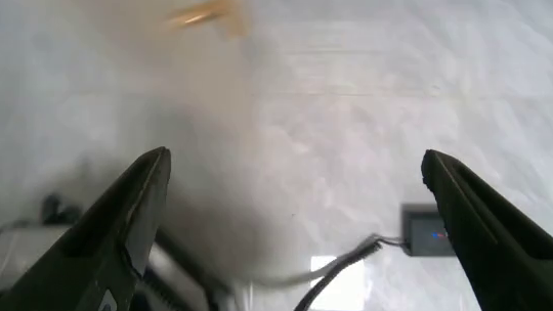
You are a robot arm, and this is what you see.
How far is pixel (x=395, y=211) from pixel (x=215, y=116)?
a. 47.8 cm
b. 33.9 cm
a

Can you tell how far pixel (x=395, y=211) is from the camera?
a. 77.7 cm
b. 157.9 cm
a

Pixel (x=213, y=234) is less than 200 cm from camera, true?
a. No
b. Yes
b

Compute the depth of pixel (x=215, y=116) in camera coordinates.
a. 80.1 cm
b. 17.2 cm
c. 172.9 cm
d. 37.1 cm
a

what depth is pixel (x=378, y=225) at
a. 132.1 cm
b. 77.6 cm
b

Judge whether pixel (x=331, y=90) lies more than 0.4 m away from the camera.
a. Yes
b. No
a

